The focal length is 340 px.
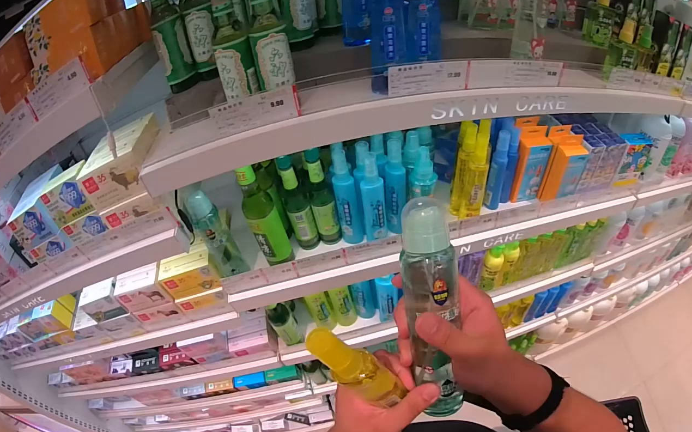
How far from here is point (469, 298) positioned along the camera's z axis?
253 mm

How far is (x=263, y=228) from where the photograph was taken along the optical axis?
1.600 ft

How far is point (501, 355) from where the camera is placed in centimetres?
22.3

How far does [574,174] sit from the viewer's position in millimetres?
509

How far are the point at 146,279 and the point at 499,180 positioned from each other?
2.068 feet

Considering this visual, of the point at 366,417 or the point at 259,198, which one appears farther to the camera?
the point at 259,198

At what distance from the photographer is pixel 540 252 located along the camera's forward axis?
698mm

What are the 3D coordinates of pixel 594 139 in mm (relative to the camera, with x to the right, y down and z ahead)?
(453, -162, 492)

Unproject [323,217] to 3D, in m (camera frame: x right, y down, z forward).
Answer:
(-0.036, 0.002, 0.537)

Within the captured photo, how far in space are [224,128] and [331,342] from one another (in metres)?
0.259

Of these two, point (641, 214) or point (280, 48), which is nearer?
point (280, 48)

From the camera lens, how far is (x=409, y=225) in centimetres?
23.8

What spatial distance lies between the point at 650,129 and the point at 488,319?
66.7cm

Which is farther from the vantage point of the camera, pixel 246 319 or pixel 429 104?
pixel 246 319

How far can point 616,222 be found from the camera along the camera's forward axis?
26.77 inches

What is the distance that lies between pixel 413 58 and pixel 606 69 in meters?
0.332

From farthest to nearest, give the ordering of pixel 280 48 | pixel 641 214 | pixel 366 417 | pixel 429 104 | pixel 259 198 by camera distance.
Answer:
pixel 641 214 > pixel 259 198 > pixel 429 104 > pixel 280 48 > pixel 366 417

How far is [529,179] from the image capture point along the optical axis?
55.0cm

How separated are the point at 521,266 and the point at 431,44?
58.6 centimetres

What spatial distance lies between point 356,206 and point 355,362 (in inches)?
13.12

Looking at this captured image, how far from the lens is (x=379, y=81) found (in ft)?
1.179

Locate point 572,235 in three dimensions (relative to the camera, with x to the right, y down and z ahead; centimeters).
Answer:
(54.2, 3.5, 67.9)

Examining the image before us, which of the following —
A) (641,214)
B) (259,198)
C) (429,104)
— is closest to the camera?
(429,104)
